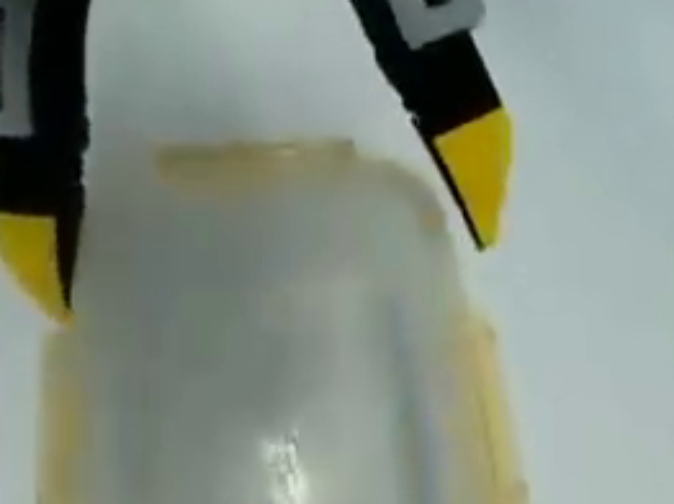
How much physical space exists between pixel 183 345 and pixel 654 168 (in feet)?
0.94

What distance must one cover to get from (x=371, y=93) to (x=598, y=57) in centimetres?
19.4

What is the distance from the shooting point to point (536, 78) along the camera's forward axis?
1.064 feet

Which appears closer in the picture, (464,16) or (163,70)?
(464,16)

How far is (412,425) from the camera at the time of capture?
192 millimetres

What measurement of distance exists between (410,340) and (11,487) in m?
0.17

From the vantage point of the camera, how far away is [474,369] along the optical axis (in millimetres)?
207

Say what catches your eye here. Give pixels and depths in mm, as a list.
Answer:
- container (276, 477): 177 mm

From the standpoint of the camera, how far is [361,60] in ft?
1.02

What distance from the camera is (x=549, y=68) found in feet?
1.10

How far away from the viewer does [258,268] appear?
224 millimetres

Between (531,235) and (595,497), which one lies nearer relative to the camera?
(595,497)

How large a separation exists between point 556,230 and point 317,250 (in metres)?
0.12

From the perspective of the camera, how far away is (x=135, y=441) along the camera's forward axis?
0.588ft

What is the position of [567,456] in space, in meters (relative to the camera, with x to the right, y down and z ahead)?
(0.092, 0.076, 0.190)

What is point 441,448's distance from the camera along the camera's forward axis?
188 mm

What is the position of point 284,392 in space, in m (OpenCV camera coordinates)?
(-0.019, 0.051, 0.195)

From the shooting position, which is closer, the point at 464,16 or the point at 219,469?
the point at 464,16
